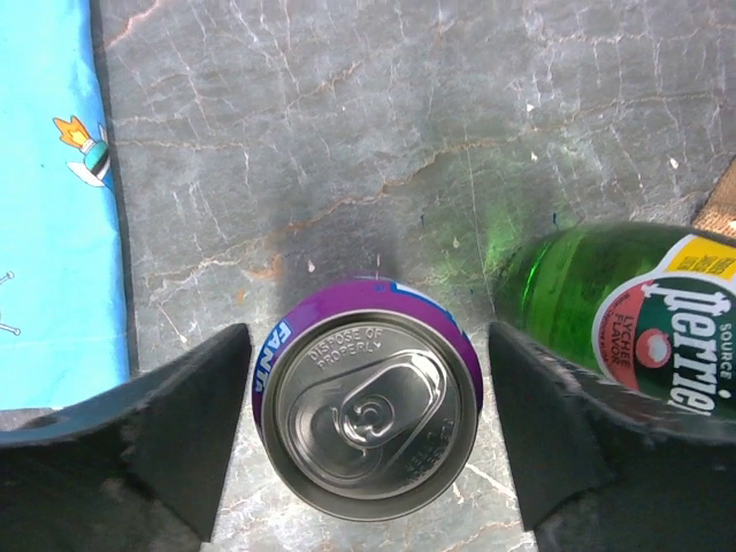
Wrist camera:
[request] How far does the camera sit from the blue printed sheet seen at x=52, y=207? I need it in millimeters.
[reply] 205 mm or so.
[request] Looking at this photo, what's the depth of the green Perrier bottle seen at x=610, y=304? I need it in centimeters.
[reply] I'd say 12 cm.
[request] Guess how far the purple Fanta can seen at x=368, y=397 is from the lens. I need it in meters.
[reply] The purple Fanta can seen at x=368, y=397 sits about 0.11 m away.
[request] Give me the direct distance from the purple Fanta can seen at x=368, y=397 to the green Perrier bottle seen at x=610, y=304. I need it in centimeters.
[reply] About 7 cm, straight-line.
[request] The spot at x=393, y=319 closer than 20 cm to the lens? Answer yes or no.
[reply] yes
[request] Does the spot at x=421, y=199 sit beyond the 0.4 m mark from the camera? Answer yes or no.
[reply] no
